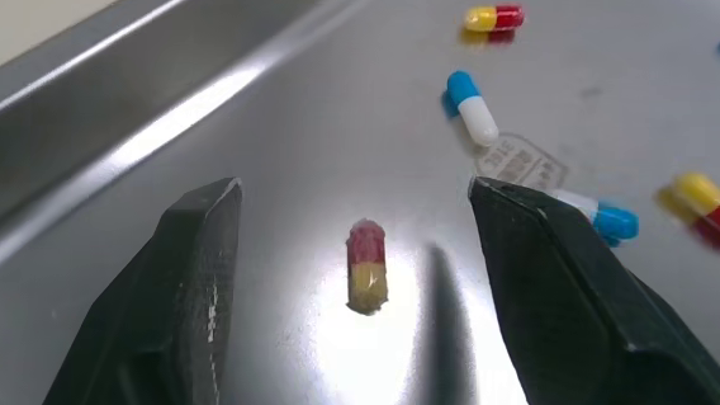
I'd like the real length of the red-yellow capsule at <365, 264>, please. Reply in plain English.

About 0.9 inches, I think.

